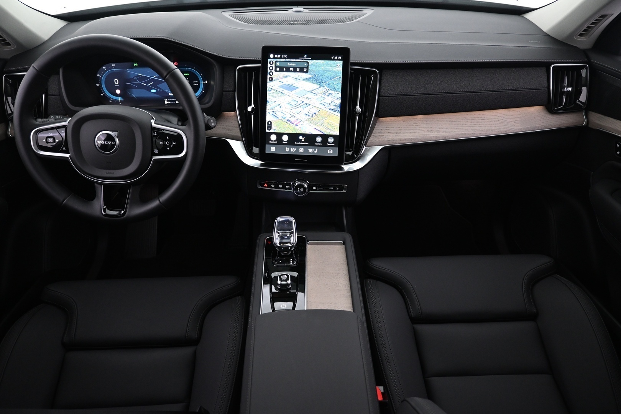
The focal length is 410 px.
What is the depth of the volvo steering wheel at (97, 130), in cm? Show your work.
Edge pixels: (13, 125), (205, 125)
True size ~ 40.4 cm
Apparent size = 205 - 13 = 192 px
Depth = focal length * true size / apparent size = 410 * 40.4 / 192 = 86.3 cm
